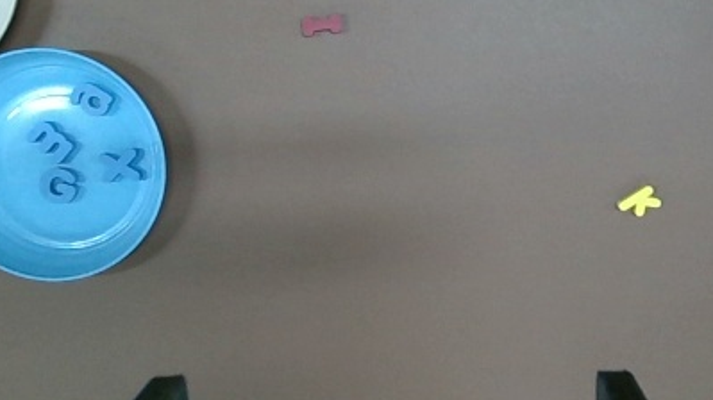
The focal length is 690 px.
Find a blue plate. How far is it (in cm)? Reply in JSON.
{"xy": [45, 147], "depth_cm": 58.9}
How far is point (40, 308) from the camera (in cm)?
61.3
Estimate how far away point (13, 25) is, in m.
0.58
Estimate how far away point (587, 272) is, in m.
0.62
